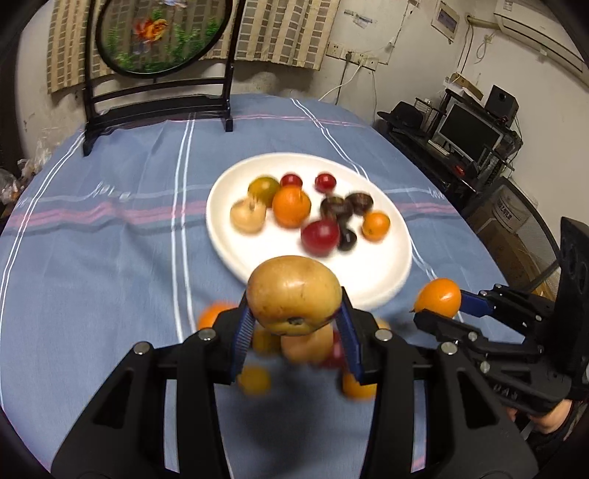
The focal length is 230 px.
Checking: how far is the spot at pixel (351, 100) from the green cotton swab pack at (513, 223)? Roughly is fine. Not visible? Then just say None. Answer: None
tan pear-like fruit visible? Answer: yes
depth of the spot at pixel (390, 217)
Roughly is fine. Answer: The depth of the spot at pixel (390, 217) is 30 centimeters.
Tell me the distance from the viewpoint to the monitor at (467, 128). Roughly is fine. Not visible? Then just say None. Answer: The monitor at (467, 128) has a depth from the camera of 101 centimeters.
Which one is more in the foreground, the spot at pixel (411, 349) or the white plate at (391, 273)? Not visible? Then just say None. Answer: Of the spot at pixel (411, 349) and the white plate at (391, 273), nearest the camera position is the spot at pixel (411, 349).
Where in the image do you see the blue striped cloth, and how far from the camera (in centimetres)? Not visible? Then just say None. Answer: (110, 258), 18 centimeters
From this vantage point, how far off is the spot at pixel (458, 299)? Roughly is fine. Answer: The estimated depth of the spot at pixel (458, 299) from the camera is 13 centimeters.
